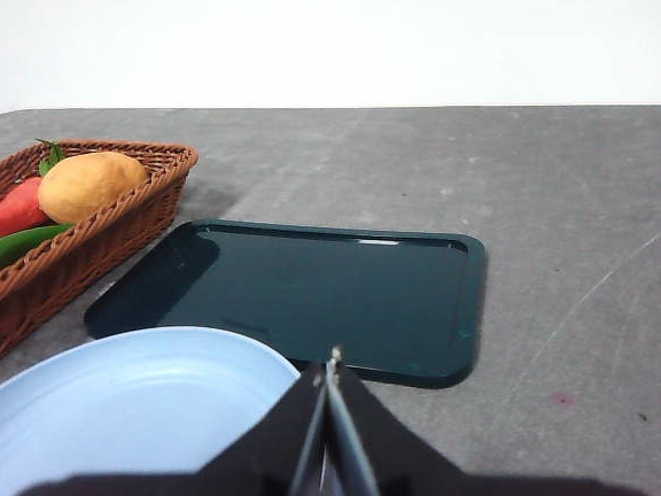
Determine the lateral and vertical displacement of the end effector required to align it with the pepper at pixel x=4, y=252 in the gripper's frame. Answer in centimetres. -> 24.1 centimetres left and 5.3 centimetres down
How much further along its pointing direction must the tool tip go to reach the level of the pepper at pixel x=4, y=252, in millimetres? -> 253 millimetres
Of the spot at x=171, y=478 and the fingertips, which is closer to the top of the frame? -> the fingertips
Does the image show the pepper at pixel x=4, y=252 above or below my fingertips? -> above
